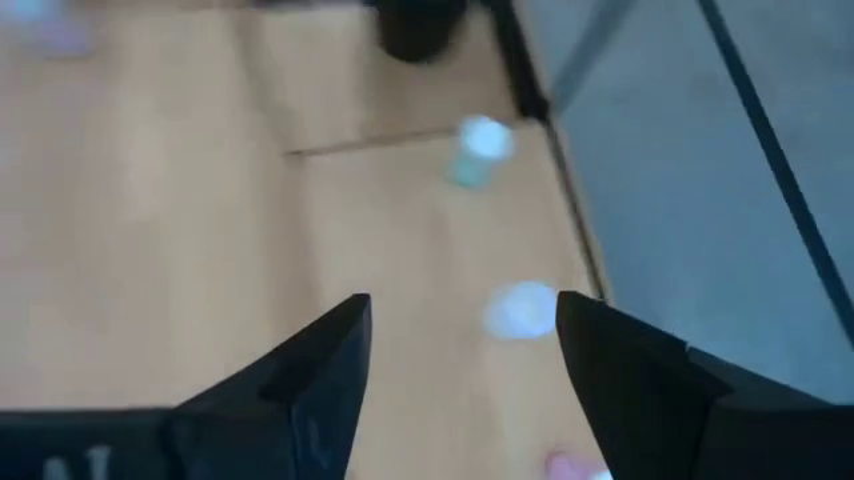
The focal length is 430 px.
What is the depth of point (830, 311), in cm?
128.3
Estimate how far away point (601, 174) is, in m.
1.294
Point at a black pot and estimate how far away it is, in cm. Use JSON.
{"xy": [416, 22], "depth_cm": 33.8}
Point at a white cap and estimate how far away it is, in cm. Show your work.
Pixel: (487, 138)
Edges: (478, 156), (495, 121)
Span in pixels = sqrt((495 - 478)^2 + (156 - 121)^2) = 39 px
True span ≈ 2.4 cm
Distance from the camera = focal length * true span / span in pixels = 430 * 2.4 / 39 = 26.5 cm
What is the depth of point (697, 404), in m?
0.059
